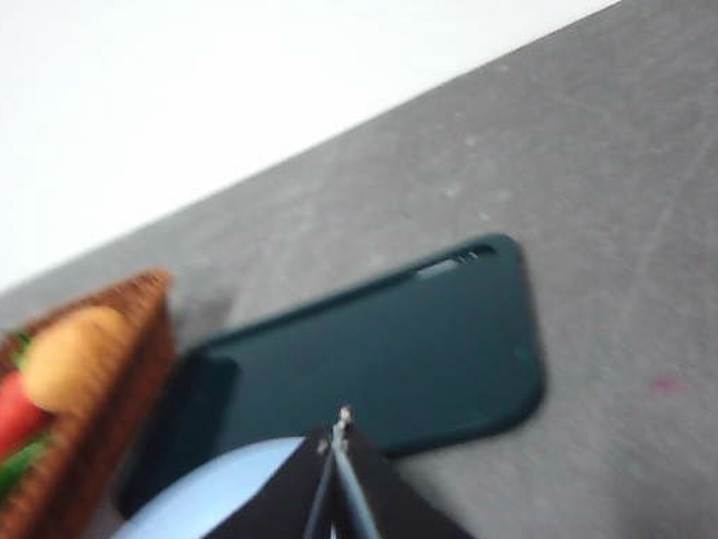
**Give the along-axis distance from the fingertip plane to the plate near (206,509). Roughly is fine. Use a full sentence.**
For the fingertips to be even with the plate near (206,509), the arm must advance 15 centimetres.

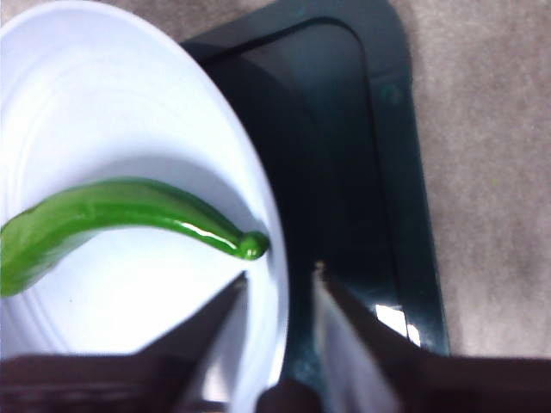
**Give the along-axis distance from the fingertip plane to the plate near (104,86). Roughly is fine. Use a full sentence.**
For the fingertips to be even with the plate near (104,86), the arm must advance 5 centimetres.

